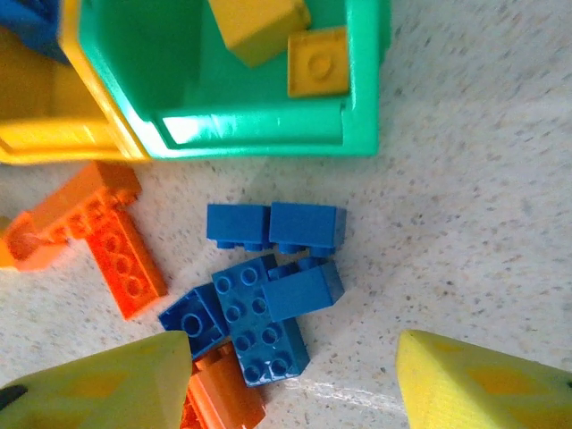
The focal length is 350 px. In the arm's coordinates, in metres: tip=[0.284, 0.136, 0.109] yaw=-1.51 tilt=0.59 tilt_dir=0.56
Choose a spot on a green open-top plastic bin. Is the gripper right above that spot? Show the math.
Green open-top plastic bin: pixel (362, 98)
Spot straight below the gripper: (343, 296)
Offset right in the image ≈ 0.015 m
Offset up in the image ≈ 0.082 m
Image right, in the arm's axes = (cos(yaw), sin(yaw)) = (cos(-1.51), sin(-1.51)) = (0.061, -0.998)
Image up, in the arm's axes = (-sin(yaw), cos(yaw)) = (0.998, 0.061)
Move = offset right × image right + offset up × image up = 0.015 × (0.061, -0.998) + 0.082 × (0.998, 0.061) = (0.083, -0.010) m
Target = tip + move = (0.284, 0.136) + (0.083, -0.010) = (0.367, 0.126) m
Length of the move = √(0.083² + (-0.010)²) = 0.084 m
Lined up (within 0.02 m)? 0.084 ≥ 0.02, so no
